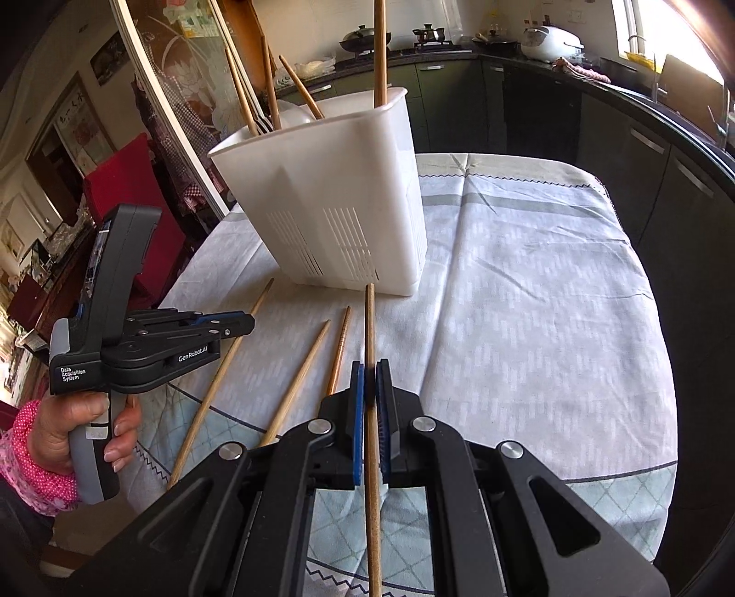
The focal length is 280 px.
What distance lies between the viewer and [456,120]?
1.393m

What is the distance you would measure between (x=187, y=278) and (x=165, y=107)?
66.6cm

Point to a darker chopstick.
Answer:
(368, 321)

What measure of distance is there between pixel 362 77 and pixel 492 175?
4.549ft

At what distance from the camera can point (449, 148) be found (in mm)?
1553

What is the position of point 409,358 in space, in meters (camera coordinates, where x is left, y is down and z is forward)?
(-0.033, 0.041, 0.206)

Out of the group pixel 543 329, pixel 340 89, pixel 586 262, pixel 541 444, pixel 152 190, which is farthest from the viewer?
pixel 340 89

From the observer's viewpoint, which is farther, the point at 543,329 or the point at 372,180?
the point at 543,329

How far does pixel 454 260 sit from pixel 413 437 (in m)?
0.202

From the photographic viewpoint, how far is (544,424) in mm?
148

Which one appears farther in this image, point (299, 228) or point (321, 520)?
point (299, 228)

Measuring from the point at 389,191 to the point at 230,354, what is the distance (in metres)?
0.206

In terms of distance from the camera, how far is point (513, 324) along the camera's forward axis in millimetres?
198

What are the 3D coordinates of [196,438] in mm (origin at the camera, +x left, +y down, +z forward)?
(153, 123, 202)

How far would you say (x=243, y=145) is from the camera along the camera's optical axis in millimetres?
148

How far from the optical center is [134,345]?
0.115m

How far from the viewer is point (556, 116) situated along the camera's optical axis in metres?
0.707

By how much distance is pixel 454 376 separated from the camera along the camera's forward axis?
18.7 cm
